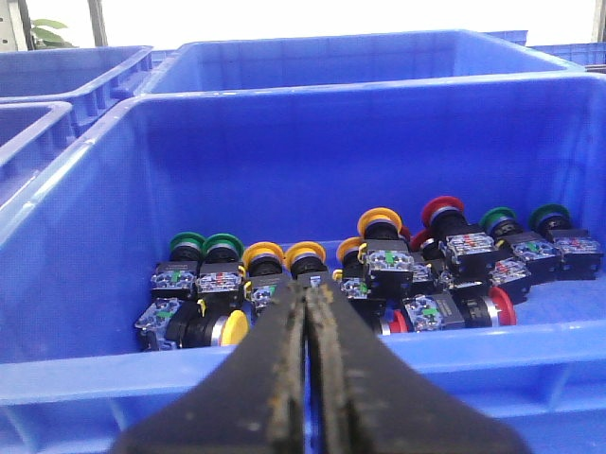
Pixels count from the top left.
Measured from the camera, the point at <516, 235> is 16.7 inches away.
Measured from the camera, the red button near <440, 209> is 16.3 inches away.
Measured from the camera, the yellow button near <383, 222> is 15.6 inches away.
Measured from the camera, the point at <593, 394> is 6.6 inches away.
Measured from the camera, the point at <416, 378> is 2.9 inches away.
